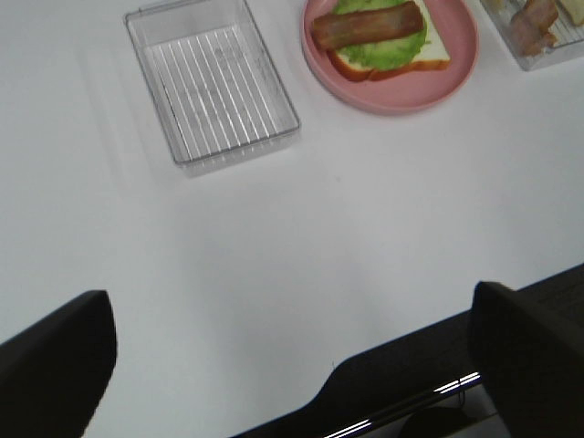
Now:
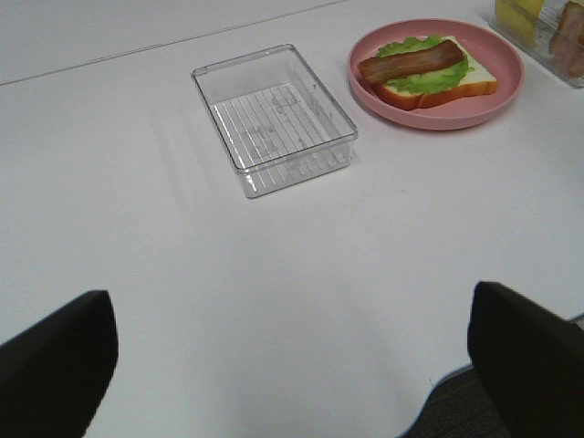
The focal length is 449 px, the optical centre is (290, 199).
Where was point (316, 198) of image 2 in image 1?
[254, 183]
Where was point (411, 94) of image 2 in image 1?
[362, 67]
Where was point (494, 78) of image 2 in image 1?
[447, 57]
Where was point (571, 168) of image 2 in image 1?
[493, 169]
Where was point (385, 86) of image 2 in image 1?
[337, 54]
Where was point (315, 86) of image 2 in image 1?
[263, 51]
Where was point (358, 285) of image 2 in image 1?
[284, 281]
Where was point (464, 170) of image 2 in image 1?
[397, 162]
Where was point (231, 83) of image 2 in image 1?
[170, 24]
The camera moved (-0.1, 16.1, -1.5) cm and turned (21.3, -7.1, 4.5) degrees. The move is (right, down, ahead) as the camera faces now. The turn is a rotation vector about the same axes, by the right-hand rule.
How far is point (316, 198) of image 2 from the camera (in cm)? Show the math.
Match in image 1: (254, 183)
Lens distortion: small
Corrected for the turn = (254, 183) rotated by (-21.3, 7.1, -4.5) degrees = (316, 357)
Disparity in y = 357 - 198 = 159 px
Pixels from centre = 357 - 199 = 158 px
Depth = (focal length * move down - pixels from centre * move ahead) / disparity = (449 * 16.1 - 158 * (-1.5)) / 159 = (7228.9 - (-237)) / 159 = 7465.9 / 159 = 47.0 cm
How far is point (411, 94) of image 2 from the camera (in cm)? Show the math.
Match in image 1: (362, 67)
Lens distortion: small
Corrected for the turn = (362, 67) rotated by (-21.3, 7.1, -4.5) degrees = (413, 229)
Disparity in y = 229 - 94 = 135 px
Pixels from centre = 229 - 199 = 30 px
Depth = (focal length * move down - pixels from centre * move ahead) / disparity = (449 * 16.1 - 30 * (-1.5)) / 135 = (7228.9 - (-45)) / 135 = 7273.9 / 135 = 53.9 cm
